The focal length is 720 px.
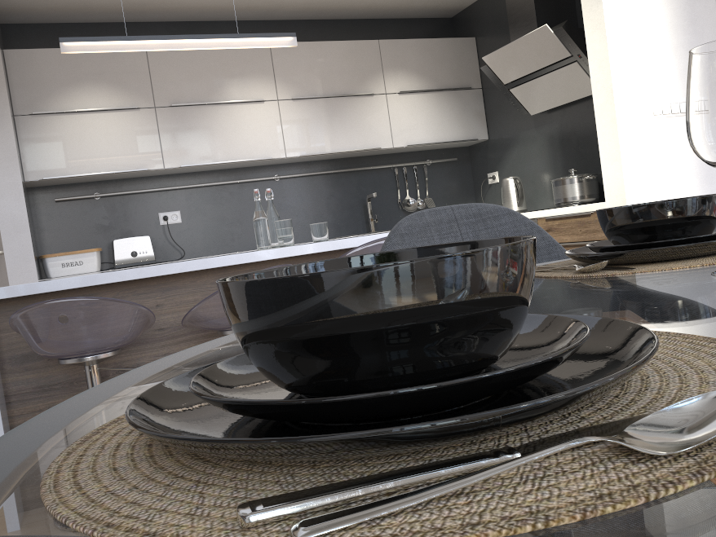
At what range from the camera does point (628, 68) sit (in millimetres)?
3506

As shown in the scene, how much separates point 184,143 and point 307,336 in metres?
4.69

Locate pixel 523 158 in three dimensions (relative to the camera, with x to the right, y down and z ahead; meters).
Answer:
(1.21, -0.80, 5.24)

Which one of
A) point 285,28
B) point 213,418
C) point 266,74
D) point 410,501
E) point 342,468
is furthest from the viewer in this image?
point 285,28

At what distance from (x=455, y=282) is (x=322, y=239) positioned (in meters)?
2.80

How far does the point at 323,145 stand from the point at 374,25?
1193 mm

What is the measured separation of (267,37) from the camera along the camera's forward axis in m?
3.26

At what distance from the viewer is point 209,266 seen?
276 centimetres

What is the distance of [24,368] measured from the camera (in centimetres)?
271

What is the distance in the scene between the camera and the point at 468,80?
556 centimetres

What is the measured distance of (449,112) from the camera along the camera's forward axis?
18.0 feet

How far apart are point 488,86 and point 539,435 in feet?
18.1

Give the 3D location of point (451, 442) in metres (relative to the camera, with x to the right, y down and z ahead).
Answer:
(0.03, 0.06, 0.26)

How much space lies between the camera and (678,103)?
3618 mm

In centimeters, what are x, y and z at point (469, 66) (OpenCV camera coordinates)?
(86, -156, 556)

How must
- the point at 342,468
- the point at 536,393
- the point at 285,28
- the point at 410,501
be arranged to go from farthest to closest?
1. the point at 285,28
2. the point at 536,393
3. the point at 342,468
4. the point at 410,501

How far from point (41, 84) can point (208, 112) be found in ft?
3.30

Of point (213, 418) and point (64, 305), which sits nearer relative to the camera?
point (213, 418)

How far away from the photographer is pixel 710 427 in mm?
249

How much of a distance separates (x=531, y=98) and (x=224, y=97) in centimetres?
205

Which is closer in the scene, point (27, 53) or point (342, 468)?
point (342, 468)

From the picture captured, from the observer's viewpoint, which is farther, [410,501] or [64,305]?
[64,305]

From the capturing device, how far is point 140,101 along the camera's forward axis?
184 inches
